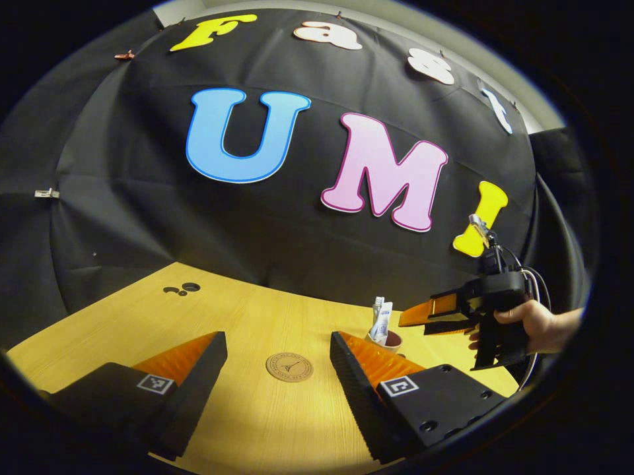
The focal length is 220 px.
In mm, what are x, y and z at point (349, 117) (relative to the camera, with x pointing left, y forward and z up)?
(-102, 478, 362)

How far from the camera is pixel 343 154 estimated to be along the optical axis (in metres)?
0.505

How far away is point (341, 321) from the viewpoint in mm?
537

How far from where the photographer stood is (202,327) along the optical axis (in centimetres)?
34.8

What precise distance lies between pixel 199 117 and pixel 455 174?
78.3 cm

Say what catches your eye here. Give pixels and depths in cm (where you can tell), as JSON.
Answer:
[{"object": "toothpaste", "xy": [382, 321], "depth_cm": 36.9}, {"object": "wooden desk", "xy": [248, 422]}, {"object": "round coaster", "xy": [290, 367], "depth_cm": 31.1}]

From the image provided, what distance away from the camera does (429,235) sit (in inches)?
23.60

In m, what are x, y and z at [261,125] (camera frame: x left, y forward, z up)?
(0.129, 0.456, 0.328)

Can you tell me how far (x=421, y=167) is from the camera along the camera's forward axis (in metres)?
0.536

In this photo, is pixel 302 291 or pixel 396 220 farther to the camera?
pixel 302 291

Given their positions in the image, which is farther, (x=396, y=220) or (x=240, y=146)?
(x=396, y=220)

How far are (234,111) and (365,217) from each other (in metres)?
0.478

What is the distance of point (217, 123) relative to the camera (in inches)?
17.18

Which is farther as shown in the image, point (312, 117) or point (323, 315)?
point (323, 315)

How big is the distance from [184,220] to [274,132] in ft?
1.239

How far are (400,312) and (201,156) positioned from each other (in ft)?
2.771

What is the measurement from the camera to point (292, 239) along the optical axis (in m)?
0.573

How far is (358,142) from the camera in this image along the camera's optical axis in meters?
0.499
